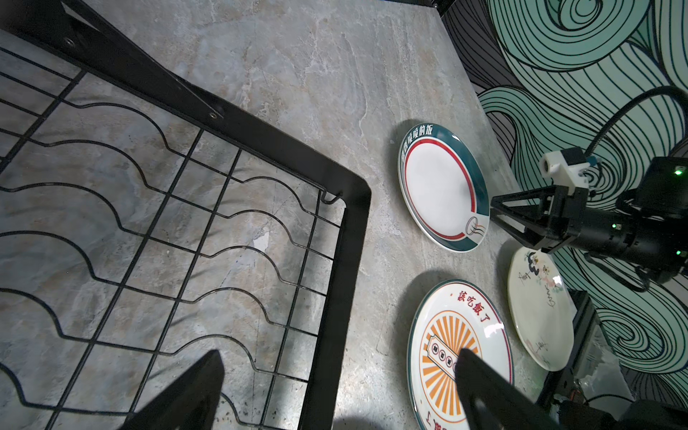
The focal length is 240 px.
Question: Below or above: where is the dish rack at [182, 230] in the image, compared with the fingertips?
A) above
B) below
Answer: A) above

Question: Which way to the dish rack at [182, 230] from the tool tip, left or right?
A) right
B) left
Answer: B) left

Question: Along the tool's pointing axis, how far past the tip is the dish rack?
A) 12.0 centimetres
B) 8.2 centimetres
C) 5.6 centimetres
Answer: A) 12.0 centimetres

